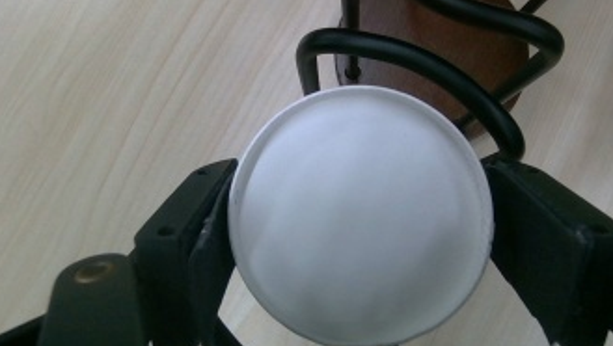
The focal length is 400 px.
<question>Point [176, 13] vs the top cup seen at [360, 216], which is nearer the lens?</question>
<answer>top cup seen at [360, 216]</answer>
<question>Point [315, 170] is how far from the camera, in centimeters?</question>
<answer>8.4</answer>
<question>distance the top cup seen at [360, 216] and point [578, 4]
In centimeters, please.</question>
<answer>23.2</answer>
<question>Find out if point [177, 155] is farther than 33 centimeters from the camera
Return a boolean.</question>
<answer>false</answer>
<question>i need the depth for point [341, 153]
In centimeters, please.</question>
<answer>8.3</answer>
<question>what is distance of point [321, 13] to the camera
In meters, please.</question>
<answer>0.235</answer>
